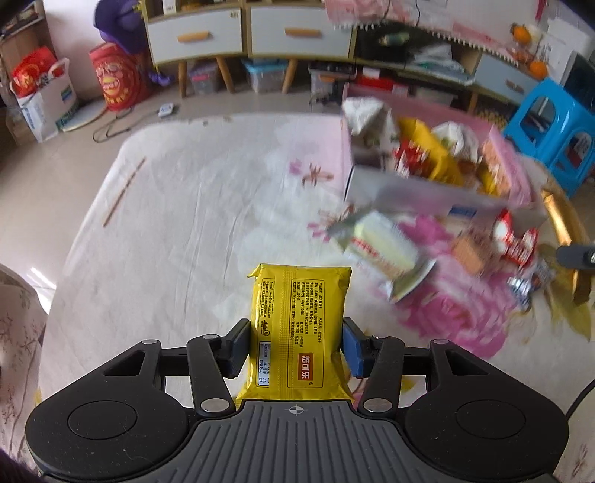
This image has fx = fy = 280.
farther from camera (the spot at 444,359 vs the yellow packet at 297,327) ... the yellow packet at 297,327
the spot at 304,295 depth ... 0.146 m
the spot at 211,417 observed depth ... 0.057 m
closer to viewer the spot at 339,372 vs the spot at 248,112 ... the spot at 339,372
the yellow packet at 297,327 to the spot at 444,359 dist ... 0.078 m
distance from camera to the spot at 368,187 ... 0.242 m
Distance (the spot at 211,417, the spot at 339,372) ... 0.090 m
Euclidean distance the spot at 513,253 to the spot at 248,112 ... 0.973 m
